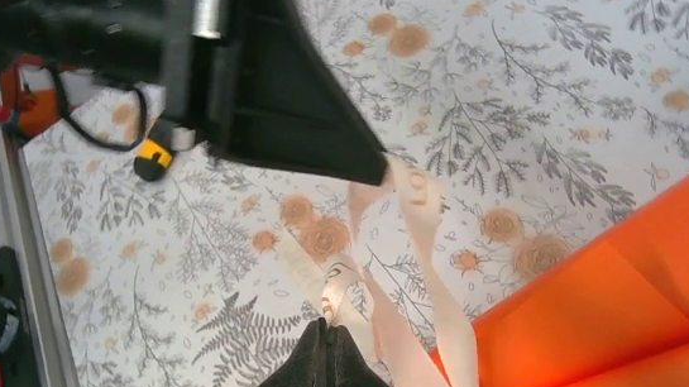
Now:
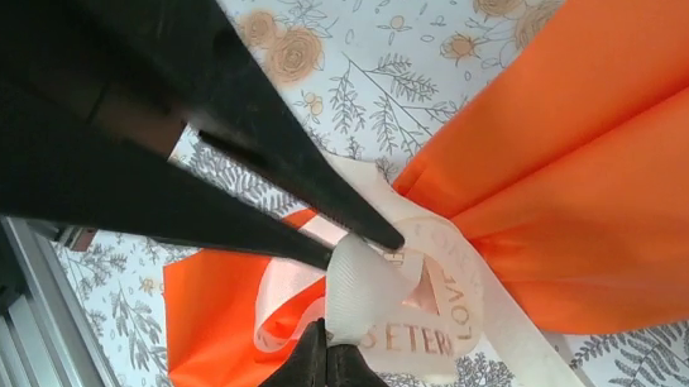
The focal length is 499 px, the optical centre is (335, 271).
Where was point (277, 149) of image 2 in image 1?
moved
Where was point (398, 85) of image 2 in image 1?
[412, 283]
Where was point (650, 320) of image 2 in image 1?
out of view
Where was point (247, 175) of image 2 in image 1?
[268, 336]
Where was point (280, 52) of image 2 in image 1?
[313, 234]
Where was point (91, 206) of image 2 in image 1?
moved
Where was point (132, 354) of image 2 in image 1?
out of view
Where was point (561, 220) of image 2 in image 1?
out of view
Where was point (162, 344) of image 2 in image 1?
out of view
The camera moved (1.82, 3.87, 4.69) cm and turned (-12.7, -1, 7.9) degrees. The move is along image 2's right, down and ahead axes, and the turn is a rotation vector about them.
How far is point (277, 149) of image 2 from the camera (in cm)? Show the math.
In image 1: it moved, so can't triangulate
Estimated depth: about 11.7 cm
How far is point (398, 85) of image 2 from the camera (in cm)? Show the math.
In image 1: (412, 283)
Lens distortion: small
Corrected for the turn = (412, 283) rotated by (12.7, 1, -7.9) degrees = (416, 160)
Disparity in y = 160 - 85 = 75 px
Pixels from centre = 160 - 271 = -111 px
Depth = (focal length * move down - pixels from centre * move ahead) / disparity = (499 * 3.87 - (-111) * 4.69) / 75 = (1931.13 - (-520.59)) / 75 = 2451.72 / 75 = 32.7 cm
